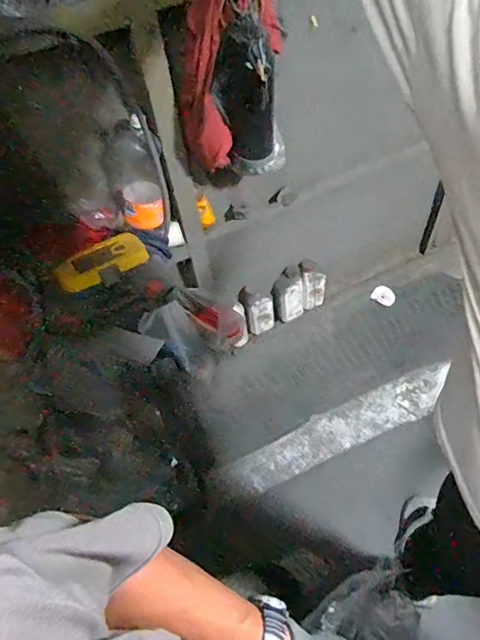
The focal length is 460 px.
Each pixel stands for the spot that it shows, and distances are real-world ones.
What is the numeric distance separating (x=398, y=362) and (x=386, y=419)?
0.661 feet

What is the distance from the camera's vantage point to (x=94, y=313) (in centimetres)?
97.9

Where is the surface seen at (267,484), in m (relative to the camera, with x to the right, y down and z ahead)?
(0.081, 0.470, 1.327)

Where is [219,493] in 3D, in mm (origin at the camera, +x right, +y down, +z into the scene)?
(-56, 491, 1320)

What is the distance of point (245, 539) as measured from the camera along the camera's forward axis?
1.279 metres

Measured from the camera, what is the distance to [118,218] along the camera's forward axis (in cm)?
101.7

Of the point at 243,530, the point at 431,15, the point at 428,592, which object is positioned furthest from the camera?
the point at 243,530

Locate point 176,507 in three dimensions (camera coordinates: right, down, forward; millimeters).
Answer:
(-173, 518, 1292)

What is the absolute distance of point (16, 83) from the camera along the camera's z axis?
0.741 meters

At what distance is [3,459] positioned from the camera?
107.7 centimetres

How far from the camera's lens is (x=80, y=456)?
1215 mm

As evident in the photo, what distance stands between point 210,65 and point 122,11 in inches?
6.41

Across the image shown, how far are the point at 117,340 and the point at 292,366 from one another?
0.593 m

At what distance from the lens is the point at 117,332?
3.774ft

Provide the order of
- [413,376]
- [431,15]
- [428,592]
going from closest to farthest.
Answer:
[431,15] → [428,592] → [413,376]

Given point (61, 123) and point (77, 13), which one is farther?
point (61, 123)

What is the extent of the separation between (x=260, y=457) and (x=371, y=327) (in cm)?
57.6

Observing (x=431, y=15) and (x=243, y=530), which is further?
(x=243, y=530)

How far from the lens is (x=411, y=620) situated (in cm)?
112.7

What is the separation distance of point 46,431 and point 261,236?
749 millimetres

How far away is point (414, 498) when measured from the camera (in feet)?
4.049

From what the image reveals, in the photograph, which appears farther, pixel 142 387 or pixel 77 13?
pixel 142 387

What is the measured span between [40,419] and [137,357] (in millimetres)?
266
